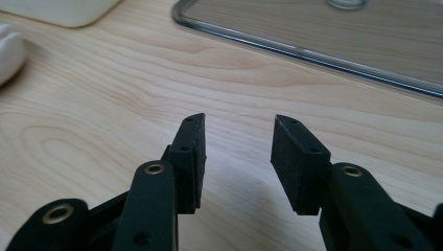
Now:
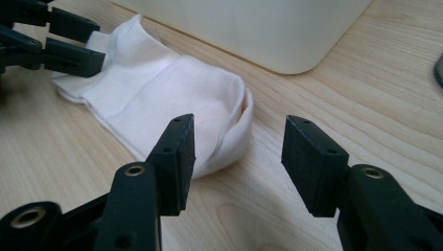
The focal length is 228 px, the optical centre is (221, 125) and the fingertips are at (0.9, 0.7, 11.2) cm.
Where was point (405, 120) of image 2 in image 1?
[147, 41]
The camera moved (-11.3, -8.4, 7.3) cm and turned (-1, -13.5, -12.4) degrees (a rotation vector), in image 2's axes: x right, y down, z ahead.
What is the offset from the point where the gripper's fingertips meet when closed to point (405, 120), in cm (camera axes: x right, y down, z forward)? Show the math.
In image 1: (147, 41)
Lens distortion: small
Corrected for the turn = (147, 41) rotated by (1, 13.5, 12.4) degrees = (222, 32)
Shift in x = 222 - 405 = -183 px
Pixels from centre = 222 - 221 = 1 px
Depth = (focal length * move right - pixels from centre * move ahead) / shift = (228 * (-11.3) - 1 * 7.3) / (-183) = (-2576.4 - 7.3) / (-183) = -2583.7 / (-183) = 14.1 cm
Right of the camera = (x - centre x) * depth / focal length = (405 - 221) * 14.1 / 228 = 11.4 cm
Down from the camera = (y - centre y) * depth / focal length = (120 - 125) * 14.1 / 228 = -0.3 cm
From the fingertips = (right, down, depth) - fingertips = (11.4, -0.3, 14.1) - (0.9, 0.7, 11.2) = (10.5, -1.0, 2.9) cm
Is that point where the fingertips would close? no
